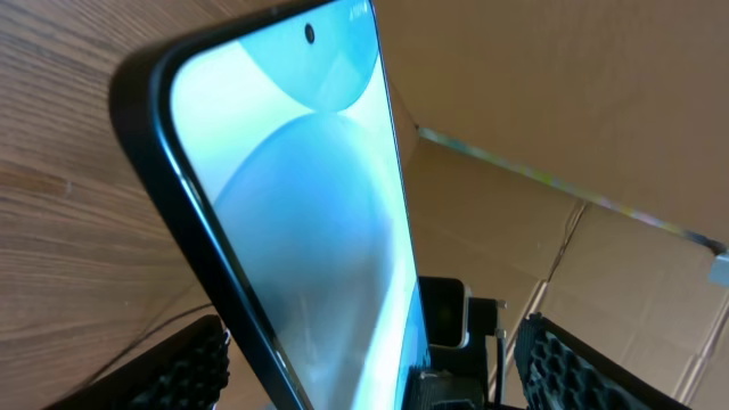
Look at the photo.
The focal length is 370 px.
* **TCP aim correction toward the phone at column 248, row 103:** left 1.5 cm, then up 6.3 cm
